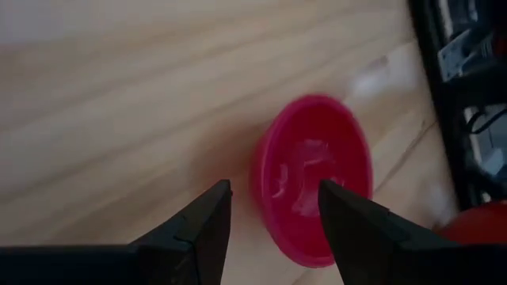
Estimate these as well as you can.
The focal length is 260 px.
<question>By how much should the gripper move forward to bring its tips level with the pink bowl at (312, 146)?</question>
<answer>~105 mm</answer>
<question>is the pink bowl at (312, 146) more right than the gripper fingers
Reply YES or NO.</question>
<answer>YES</answer>
